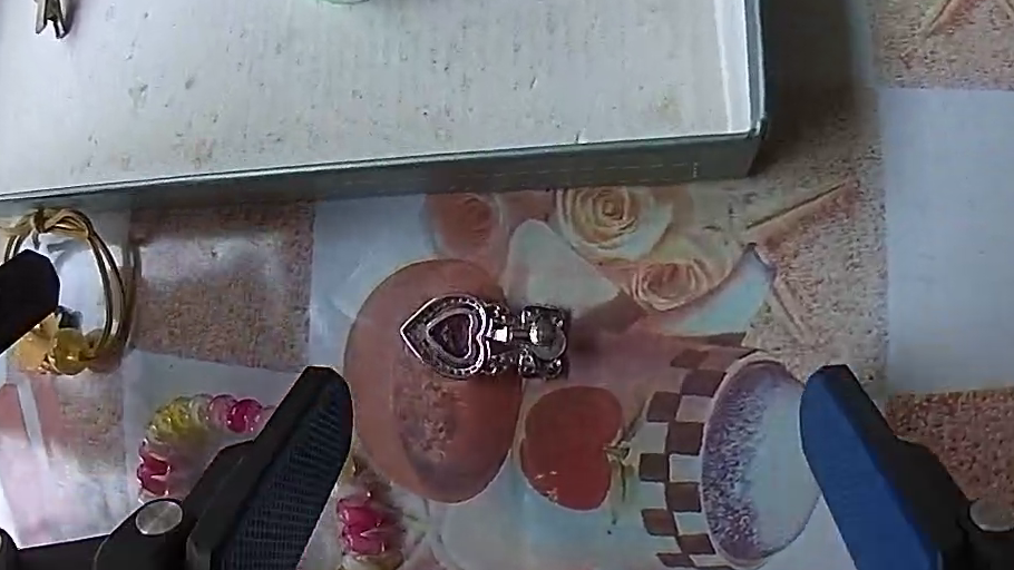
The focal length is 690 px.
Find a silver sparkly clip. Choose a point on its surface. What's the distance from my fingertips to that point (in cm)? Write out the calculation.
Where the fingertips would meet: pixel (579, 387), depth ~ 12.9 cm
Silver sparkly clip: pixel (452, 334), depth ~ 13.8 cm
Forward = object depth - fingertip depth = 13.8 - 12.9 = 0.9 cm
Right of the fingertips ~ -2.6 cm
Down from the fingertips ~ -0.8 cm
Total distance = sqrt(forward**2 + right**2 + down**2) = sqrt(0.9**2 + (-2.6)**2 + (-0.8)**2) = 2.9 cm
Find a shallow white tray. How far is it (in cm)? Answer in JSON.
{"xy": [601, 48], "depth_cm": 14.4}
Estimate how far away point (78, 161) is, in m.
0.16
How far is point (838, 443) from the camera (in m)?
0.09
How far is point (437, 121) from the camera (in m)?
0.15
